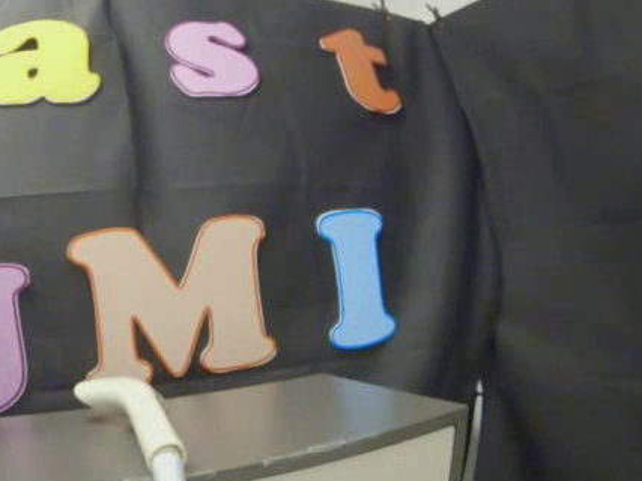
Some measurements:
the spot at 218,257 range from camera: 0.850 meters
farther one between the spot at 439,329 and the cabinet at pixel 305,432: The spot at 439,329
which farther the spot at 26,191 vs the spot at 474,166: The spot at 474,166
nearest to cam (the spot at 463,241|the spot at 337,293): The spot at 337,293
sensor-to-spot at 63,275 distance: 0.705 meters
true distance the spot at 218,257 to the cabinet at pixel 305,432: 0.477 meters
